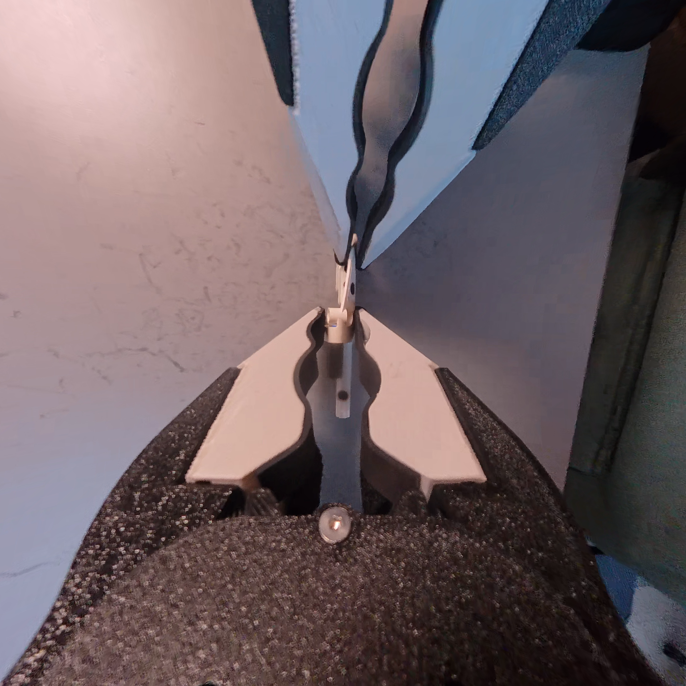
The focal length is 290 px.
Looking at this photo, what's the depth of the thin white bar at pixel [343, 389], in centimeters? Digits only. 15
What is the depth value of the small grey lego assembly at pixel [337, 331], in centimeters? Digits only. 13
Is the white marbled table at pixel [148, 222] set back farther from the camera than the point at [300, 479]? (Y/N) Y.
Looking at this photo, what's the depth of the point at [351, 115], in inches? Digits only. 4
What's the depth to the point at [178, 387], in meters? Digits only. 0.14
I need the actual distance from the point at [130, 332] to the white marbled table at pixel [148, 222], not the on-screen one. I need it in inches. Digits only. 2
